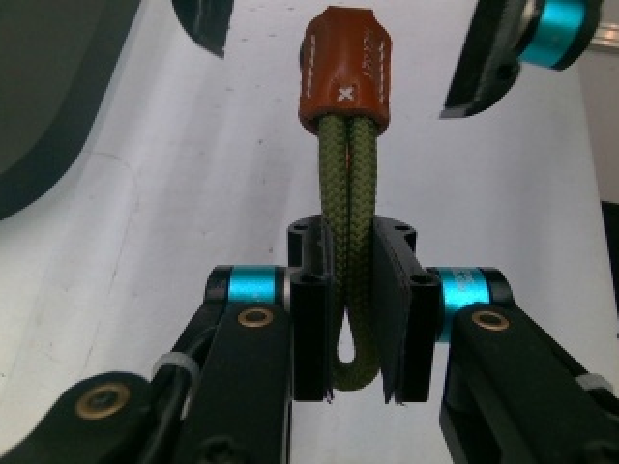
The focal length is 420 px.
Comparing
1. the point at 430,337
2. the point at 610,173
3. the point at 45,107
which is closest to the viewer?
the point at 430,337

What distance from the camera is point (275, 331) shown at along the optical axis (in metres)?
0.062

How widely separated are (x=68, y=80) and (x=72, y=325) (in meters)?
0.134

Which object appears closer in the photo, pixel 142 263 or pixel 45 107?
pixel 142 263

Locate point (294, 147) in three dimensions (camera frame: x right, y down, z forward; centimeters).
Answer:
(-0.9, -5.0, 25.0)

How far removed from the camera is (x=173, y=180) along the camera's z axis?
0.241 metres

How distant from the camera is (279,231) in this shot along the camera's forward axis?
23.1cm

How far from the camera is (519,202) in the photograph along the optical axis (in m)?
0.238

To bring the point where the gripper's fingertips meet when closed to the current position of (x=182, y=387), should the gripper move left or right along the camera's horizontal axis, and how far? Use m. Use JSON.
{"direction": "left", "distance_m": 0.027}

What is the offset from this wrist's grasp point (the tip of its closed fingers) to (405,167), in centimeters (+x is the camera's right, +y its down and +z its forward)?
(4.7, -4.5, 13.2)

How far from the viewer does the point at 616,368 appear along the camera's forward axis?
205 mm

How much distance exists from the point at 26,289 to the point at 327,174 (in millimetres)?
204

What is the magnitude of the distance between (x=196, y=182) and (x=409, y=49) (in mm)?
165

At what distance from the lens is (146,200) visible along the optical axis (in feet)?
0.777

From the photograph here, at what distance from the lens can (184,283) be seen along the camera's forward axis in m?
0.220

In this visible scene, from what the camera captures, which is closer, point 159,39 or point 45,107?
point 45,107

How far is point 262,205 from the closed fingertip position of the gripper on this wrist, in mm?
129

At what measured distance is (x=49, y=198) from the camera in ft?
0.779

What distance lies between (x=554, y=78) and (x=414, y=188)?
0.416ft

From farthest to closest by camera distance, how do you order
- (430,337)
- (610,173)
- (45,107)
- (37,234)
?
(610,173) → (45,107) → (37,234) → (430,337)

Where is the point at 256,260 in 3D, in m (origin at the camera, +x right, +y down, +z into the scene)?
(-0.028, 0.015, 0.225)

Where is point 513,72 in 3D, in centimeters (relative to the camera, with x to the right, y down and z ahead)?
(4.7, -3.7, 9.7)

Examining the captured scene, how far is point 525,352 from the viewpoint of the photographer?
60 millimetres

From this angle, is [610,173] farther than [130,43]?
Yes

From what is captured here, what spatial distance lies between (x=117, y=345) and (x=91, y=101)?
146mm

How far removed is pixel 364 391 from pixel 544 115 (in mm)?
200

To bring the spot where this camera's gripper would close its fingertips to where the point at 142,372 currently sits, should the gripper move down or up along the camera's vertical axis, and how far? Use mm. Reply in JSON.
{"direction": "down", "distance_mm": 61}
